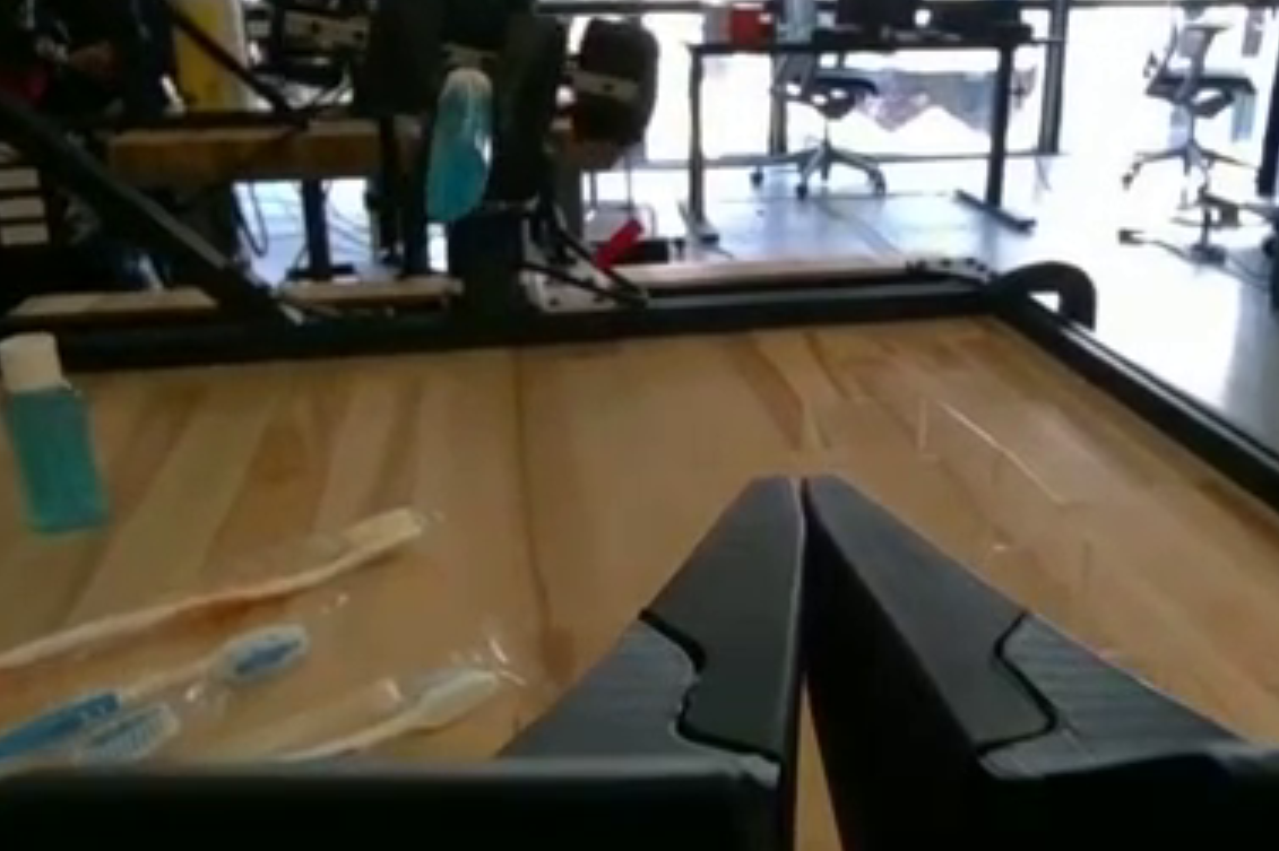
Q1. Need the small blue bottle located at column 45, row 408's length. Use millimetres. No need to be exact.
A1. 92 mm

